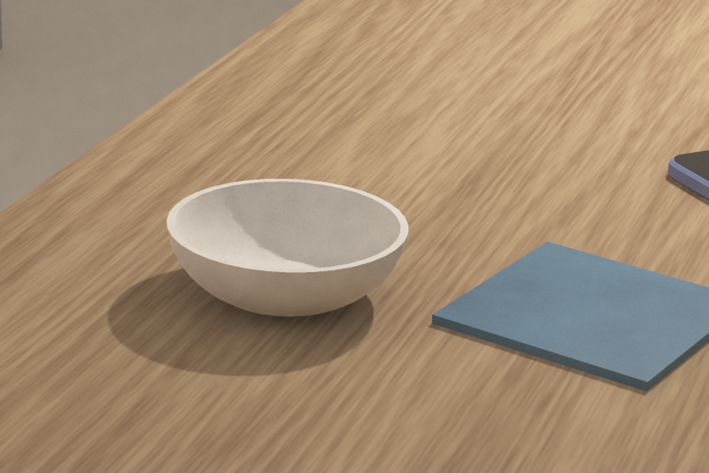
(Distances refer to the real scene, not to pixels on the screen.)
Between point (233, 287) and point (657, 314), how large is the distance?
16.1 centimetres

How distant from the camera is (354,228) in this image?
2.698 feet

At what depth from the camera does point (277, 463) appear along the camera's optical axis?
2.236ft

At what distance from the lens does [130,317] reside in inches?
30.62

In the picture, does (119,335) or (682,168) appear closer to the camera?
(119,335)

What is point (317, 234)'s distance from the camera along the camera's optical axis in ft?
2.72

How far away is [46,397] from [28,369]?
0.072ft

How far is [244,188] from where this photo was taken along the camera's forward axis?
826mm

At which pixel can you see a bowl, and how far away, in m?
(286, 241), 0.828 m

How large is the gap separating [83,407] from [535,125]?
13.71 inches

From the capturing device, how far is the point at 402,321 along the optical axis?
78.5cm

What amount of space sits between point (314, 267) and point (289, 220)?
25 millimetres

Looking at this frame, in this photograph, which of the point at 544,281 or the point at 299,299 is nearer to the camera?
the point at 299,299

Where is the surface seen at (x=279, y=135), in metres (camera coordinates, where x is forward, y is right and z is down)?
(0.962, -0.034, -0.046)

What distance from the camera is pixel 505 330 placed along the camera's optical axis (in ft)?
2.53

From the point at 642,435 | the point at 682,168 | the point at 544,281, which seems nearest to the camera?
the point at 642,435

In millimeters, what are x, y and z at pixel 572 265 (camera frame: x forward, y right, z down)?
(830, 86, 12)

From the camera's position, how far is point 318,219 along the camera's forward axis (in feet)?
2.72
